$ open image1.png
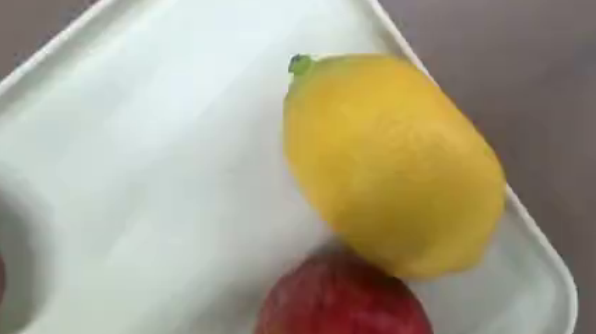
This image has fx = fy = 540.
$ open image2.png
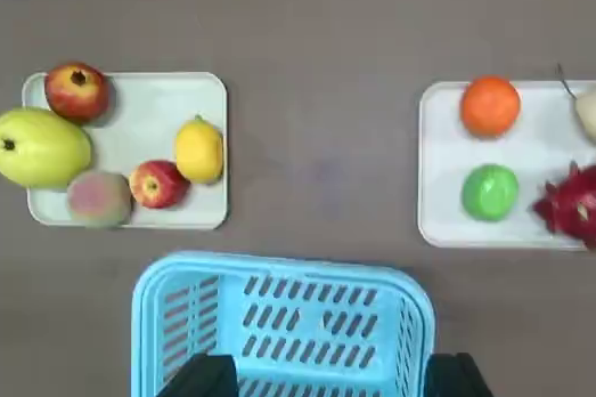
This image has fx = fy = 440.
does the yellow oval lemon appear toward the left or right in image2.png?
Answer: left
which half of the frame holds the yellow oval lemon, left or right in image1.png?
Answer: right
